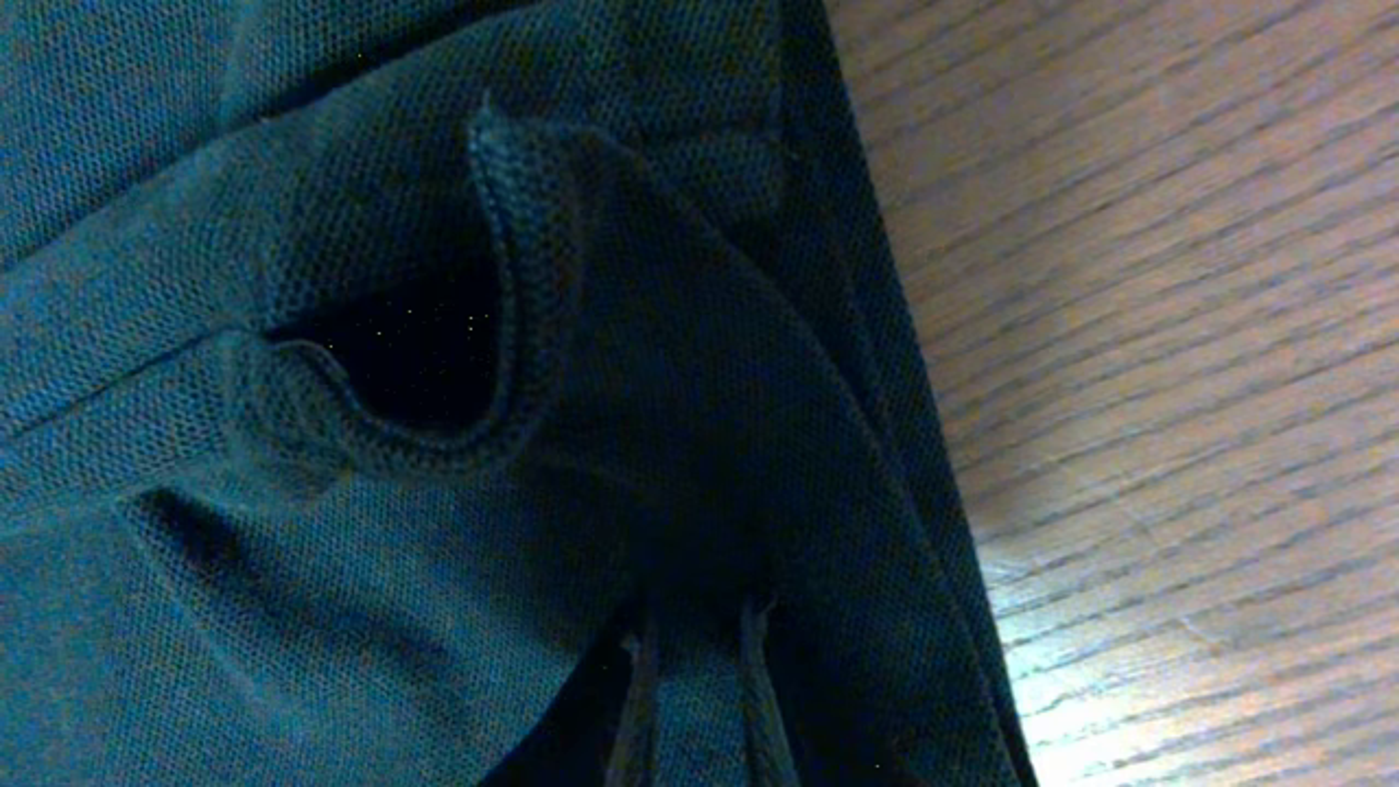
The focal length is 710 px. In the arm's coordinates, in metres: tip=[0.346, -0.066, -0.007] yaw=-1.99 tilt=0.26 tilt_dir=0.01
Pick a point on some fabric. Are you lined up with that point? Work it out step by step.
Fabric: at (484, 510)
Where the gripper would land: (694, 636)
Error right in the image ≈ -0.029 m
Error up in the image ≈ 0.017 m
Image right, in the arm's axes = (cos(yaw), sin(yaw)) = (cos(-1.99), sin(-1.99)) = (-0.407, -0.913)
Image up, in the arm's axes = (-sin(yaw), cos(yaw)) = (0.913, -0.407)
Move = error right × image right + error up × image up = -0.029 × (-0.407, -0.913) + 0.017 × (0.913, -0.407) = (0.027, 0.020) m
Goal = tip + move = (0.346, -0.066) + (0.027, 0.020) = (0.373, -0.046) m
Length of the move = √(0.027² + 0.020²) = 0.034 m
Lined up (within 0.02 m)? 0.034 ≥ 0.02, so no
